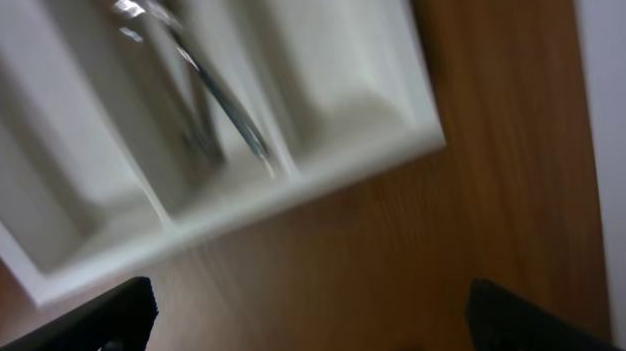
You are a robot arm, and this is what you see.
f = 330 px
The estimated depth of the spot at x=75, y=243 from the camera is 26.8 cm.
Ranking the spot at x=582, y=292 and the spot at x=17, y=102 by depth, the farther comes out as the spot at x=582, y=292.
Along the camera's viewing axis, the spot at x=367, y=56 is 27.1 cm out.
